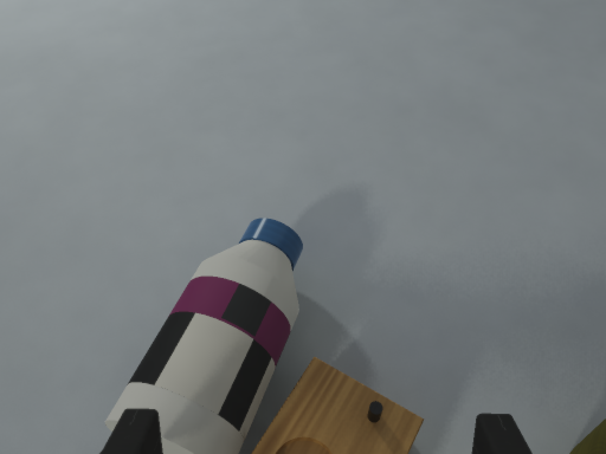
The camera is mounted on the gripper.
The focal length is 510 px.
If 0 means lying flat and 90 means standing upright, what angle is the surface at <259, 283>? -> 25 degrees
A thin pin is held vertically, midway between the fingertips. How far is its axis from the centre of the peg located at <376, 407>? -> 0.029 m
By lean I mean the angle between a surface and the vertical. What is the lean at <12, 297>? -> 90 degrees
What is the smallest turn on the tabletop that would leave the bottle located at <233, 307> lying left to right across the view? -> 69 degrees
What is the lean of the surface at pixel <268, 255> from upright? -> 54 degrees
